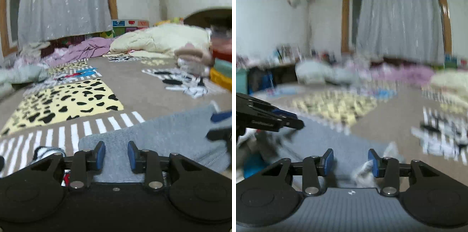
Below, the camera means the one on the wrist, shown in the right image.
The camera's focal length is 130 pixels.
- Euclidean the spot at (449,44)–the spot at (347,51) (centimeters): 141.7
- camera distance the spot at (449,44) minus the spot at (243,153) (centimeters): 86.9
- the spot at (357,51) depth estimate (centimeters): 163.6
